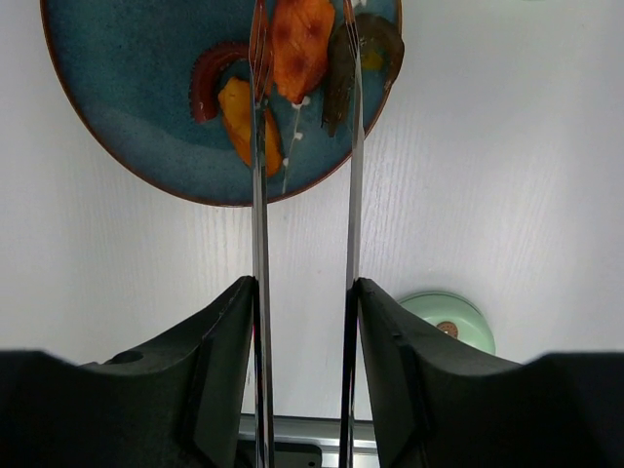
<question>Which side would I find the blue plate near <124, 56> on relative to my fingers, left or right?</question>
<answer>left</answer>
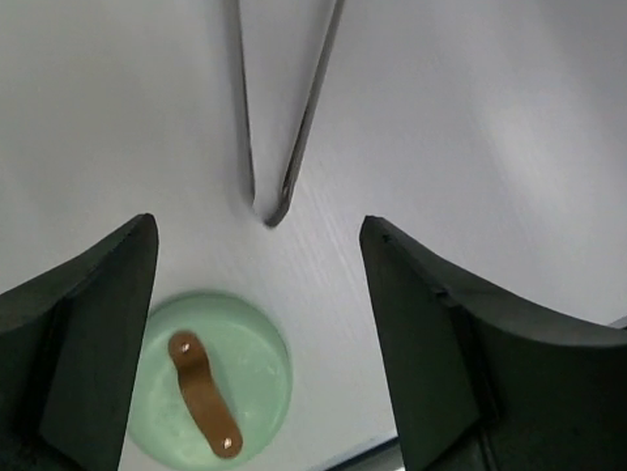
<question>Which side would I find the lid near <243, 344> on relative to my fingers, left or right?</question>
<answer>left</answer>
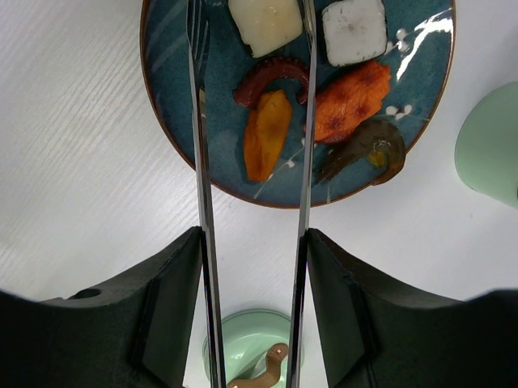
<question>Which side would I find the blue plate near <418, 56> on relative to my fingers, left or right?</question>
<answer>right</answer>
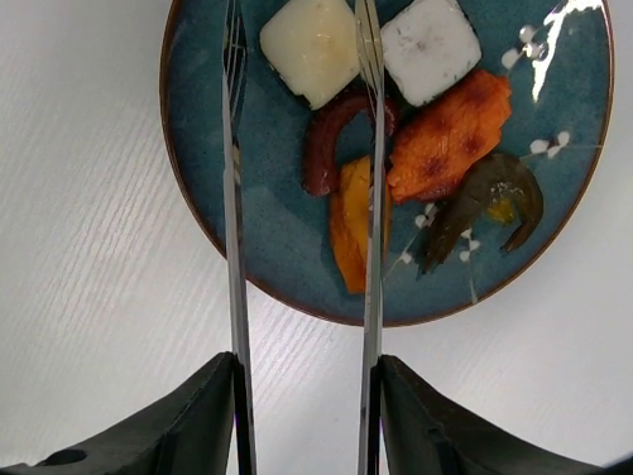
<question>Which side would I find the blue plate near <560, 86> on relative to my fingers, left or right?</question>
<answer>right</answer>
